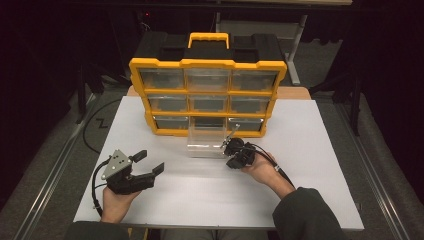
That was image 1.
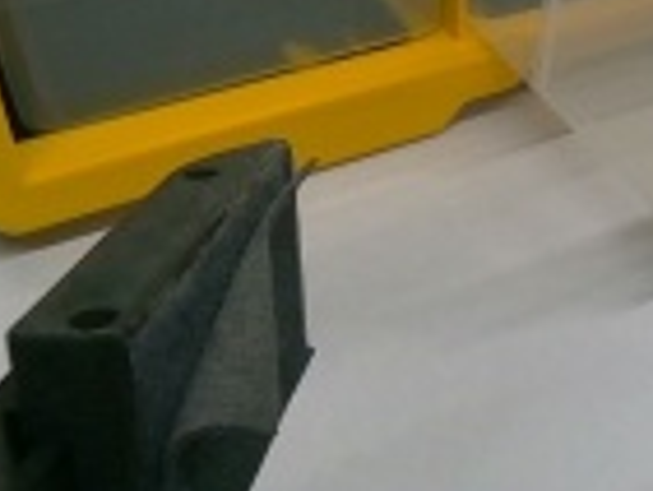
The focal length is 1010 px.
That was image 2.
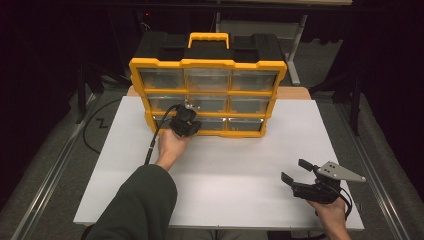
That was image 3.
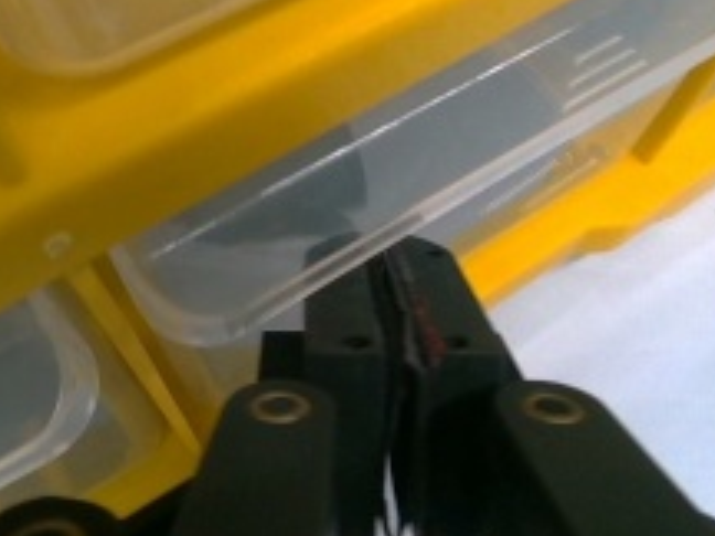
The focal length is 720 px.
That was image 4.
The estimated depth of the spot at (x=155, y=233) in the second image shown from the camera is 9 cm.
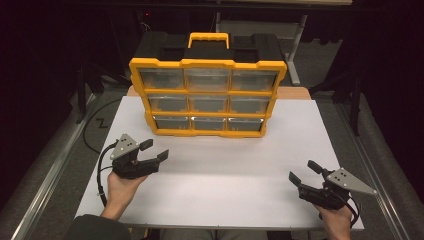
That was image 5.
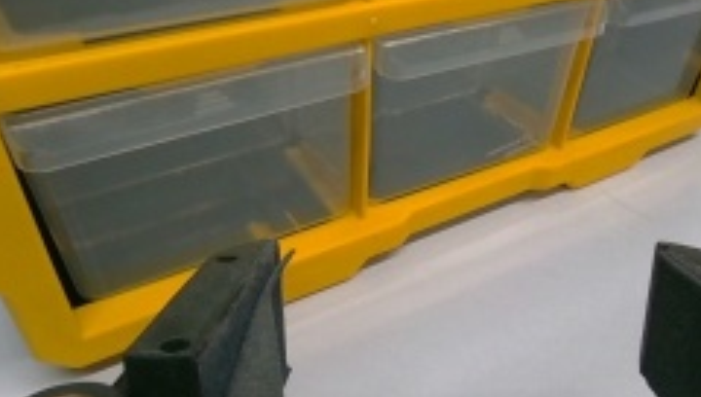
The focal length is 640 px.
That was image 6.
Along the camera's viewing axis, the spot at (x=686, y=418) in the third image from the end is 17 cm out.
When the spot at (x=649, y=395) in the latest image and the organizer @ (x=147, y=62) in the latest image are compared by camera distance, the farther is the spot at (x=649, y=395) in the latest image.
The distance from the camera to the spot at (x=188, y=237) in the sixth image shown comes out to 25 cm.
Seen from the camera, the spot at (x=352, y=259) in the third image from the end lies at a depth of 10 cm.
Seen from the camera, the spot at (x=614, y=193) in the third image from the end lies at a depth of 17 cm.
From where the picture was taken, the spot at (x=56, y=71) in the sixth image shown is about 18 cm away.
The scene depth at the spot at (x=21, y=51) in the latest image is 18 cm.
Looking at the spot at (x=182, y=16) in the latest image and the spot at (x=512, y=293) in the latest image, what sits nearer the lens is the spot at (x=182, y=16) in the latest image.
